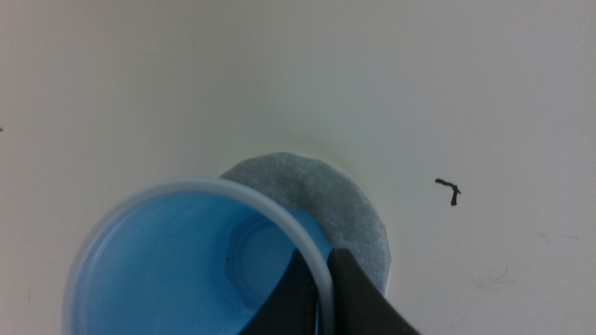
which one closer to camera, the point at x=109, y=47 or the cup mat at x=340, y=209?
cup mat at x=340, y=209
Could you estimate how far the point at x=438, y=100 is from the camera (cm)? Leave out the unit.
17.4
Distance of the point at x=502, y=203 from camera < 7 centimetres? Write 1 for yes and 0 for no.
0
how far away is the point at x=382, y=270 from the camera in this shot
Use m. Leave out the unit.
0.173
